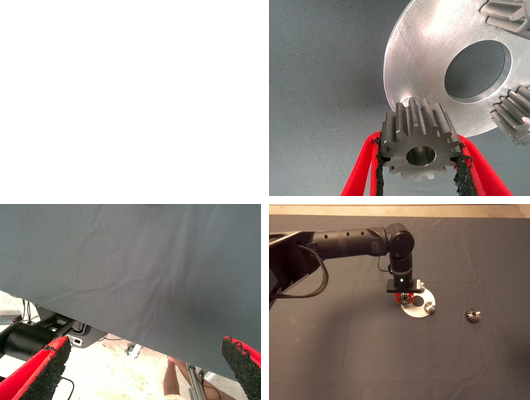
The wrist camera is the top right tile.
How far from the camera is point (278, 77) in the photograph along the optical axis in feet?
0.36

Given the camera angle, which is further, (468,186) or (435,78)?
(435,78)

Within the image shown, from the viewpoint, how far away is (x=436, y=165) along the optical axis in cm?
8.5

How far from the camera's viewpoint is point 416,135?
2.89 inches

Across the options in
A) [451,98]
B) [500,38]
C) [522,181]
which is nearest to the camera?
[500,38]

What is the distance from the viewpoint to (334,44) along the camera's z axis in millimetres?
104

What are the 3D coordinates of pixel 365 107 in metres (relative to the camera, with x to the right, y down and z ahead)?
(-0.031, 0.006, 0.134)

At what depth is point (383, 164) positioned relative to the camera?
3.27 inches

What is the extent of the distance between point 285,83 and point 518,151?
0.856 ft

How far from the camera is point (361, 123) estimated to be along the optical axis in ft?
0.47

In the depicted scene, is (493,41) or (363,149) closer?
(363,149)

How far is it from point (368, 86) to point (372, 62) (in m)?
0.02

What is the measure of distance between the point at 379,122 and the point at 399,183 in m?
0.11

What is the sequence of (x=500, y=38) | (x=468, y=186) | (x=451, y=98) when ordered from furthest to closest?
(x=451, y=98)
(x=500, y=38)
(x=468, y=186)

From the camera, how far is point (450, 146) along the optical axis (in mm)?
77

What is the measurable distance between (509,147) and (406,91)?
161 mm

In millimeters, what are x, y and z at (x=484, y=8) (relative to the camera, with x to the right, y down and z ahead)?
(47, -53, 90)

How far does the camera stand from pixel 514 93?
0.13 metres

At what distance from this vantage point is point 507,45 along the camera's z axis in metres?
0.11

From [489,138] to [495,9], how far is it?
140 millimetres

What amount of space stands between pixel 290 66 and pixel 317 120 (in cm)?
4.8

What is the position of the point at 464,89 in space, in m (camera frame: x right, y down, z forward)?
(0.053, -0.009, 0.135)

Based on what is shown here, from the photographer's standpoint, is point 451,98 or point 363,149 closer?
point 363,149
